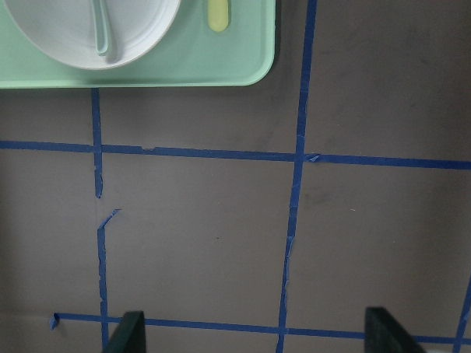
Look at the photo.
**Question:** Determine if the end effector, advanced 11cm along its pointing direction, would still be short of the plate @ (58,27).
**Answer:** yes

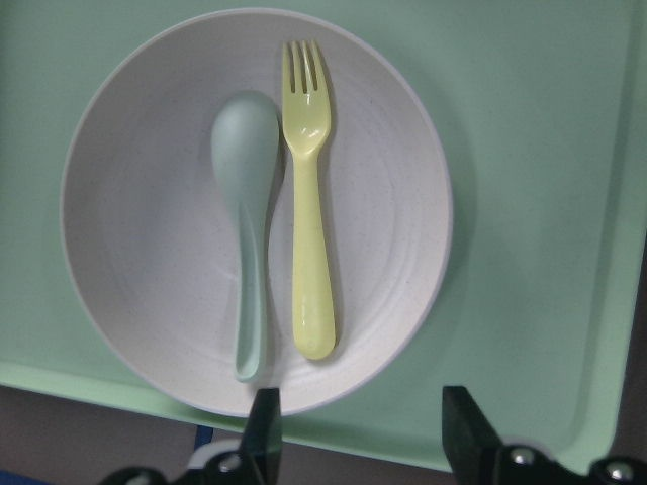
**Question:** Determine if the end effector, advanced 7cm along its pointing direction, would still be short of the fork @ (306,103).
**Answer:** yes

